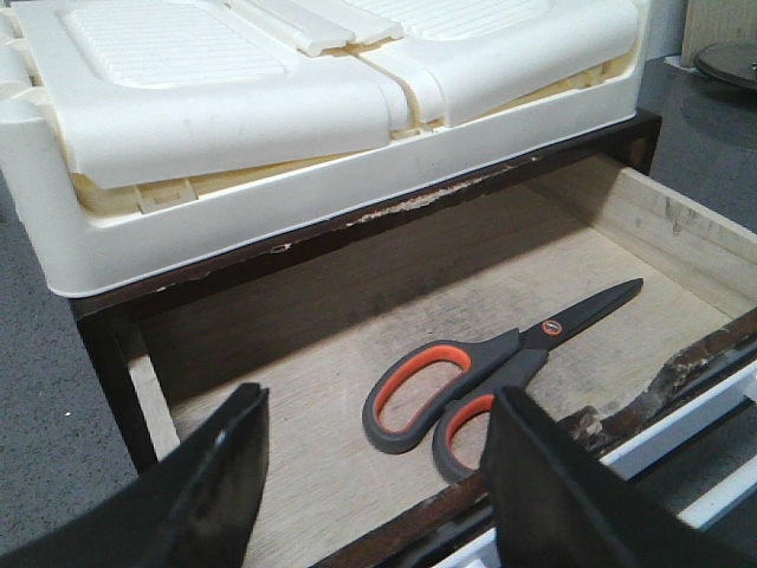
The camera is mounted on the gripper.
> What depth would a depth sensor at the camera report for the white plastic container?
21.1 cm
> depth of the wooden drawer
33.6 cm
